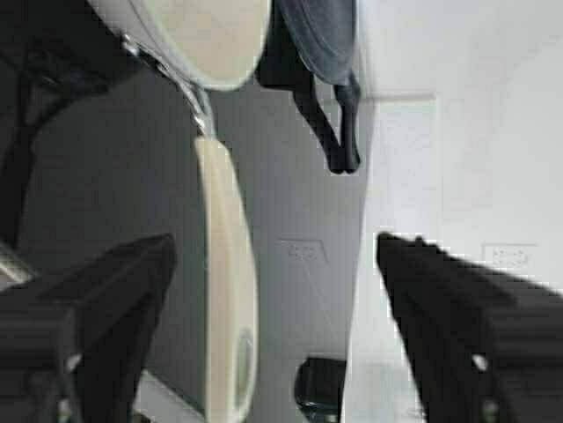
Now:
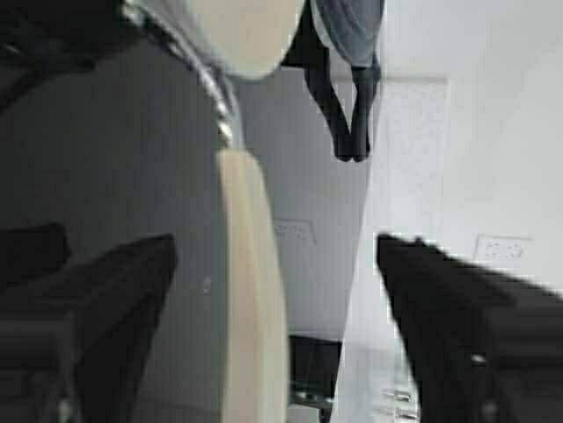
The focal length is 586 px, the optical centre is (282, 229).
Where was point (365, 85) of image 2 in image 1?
[348, 102]
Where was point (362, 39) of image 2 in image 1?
[335, 61]
